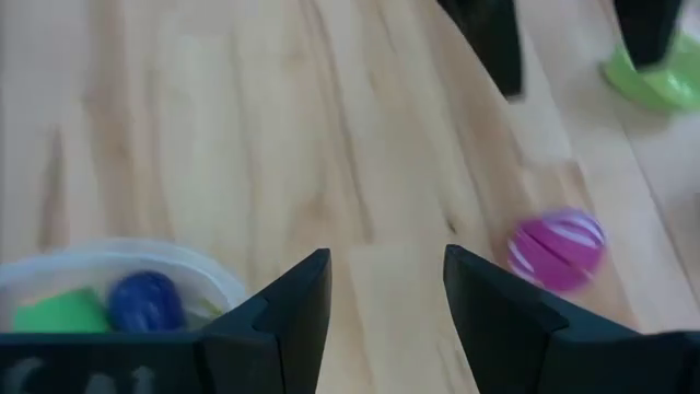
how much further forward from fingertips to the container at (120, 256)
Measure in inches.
2.4 in.
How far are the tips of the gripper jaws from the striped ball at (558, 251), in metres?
0.127 m.
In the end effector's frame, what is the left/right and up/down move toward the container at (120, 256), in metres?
Left by 0.128 m; down by 0.032 m.
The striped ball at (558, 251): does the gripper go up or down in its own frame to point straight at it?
Down.
